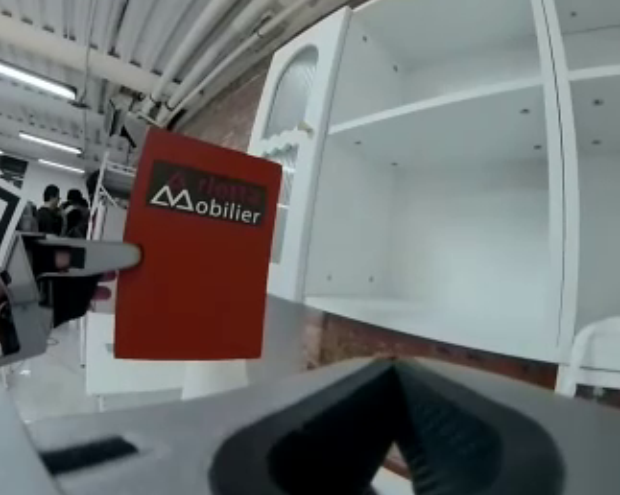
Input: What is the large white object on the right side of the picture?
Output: It is a white cabinet with shelves.
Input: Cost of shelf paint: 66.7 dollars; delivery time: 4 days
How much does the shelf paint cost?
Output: 66.7 dollars
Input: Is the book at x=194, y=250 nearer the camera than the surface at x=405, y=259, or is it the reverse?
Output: The book at x=194, y=250.
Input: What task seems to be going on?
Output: Handling a red book near a cabinet
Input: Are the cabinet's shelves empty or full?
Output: The shelves that can be seen are empty.
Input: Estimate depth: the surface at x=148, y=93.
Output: 2.661 metres.
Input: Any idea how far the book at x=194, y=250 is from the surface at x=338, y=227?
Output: 0.292 metres.
